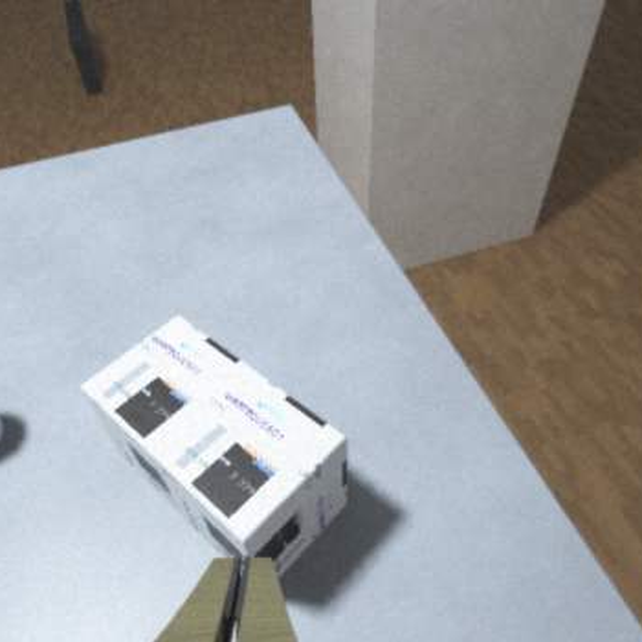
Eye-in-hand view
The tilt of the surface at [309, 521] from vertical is 0 degrees.
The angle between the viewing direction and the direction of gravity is 43 degrees.
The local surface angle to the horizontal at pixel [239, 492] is 0 degrees.
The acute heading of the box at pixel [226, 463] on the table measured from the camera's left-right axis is 41 degrees.
